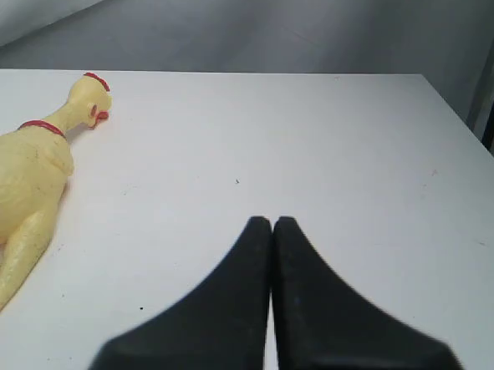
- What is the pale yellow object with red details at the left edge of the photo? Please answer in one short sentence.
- It appears to be a rubber chicken toy.
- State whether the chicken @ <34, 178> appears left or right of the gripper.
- left
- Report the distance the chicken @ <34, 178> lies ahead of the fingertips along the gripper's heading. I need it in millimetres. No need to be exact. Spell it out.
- two hundred twenty-four millimetres
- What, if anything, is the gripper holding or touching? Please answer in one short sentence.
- The gripper does not appear to be holding anything.
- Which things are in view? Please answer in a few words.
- A rubber chicken, a white surface and a dark gripper.
